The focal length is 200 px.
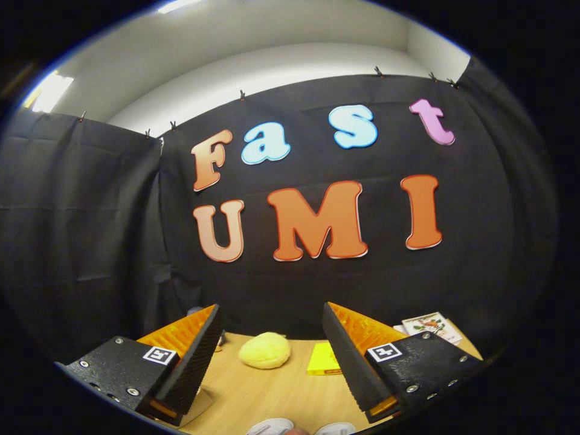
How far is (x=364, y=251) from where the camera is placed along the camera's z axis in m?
0.700

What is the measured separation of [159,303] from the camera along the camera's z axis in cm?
82.8

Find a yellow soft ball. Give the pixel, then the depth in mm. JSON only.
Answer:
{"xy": [265, 350], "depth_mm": 454}

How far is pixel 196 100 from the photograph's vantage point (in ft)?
3.611

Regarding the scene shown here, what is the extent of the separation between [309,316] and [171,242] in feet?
2.847

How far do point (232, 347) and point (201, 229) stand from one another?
0.656 metres

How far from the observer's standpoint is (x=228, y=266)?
2.874ft

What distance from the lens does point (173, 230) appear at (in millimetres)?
995

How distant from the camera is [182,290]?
3.068ft

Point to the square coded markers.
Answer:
(161, 356)

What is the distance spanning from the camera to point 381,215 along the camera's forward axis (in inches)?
27.18

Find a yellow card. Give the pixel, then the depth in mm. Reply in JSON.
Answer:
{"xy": [323, 359], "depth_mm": 438}

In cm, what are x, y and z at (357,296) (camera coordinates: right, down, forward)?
(27.0, 34.8, 69.0)

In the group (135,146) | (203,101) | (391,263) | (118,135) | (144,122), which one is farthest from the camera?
(144,122)

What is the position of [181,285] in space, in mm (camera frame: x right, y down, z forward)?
(-608, 440, 941)

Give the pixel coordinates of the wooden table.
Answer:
[252,393]

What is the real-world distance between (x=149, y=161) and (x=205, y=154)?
0.465 meters

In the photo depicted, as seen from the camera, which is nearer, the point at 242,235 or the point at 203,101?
the point at 242,235

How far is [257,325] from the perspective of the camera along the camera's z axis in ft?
2.629

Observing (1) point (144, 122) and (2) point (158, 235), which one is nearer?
(2) point (158, 235)

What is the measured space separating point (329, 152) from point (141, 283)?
3.973 ft
